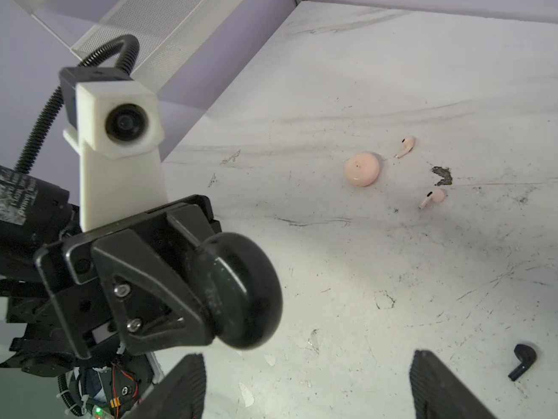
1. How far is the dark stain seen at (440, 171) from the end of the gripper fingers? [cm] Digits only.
34.6
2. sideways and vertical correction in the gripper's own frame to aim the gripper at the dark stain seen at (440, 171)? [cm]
17.8 right, then 4.3 down
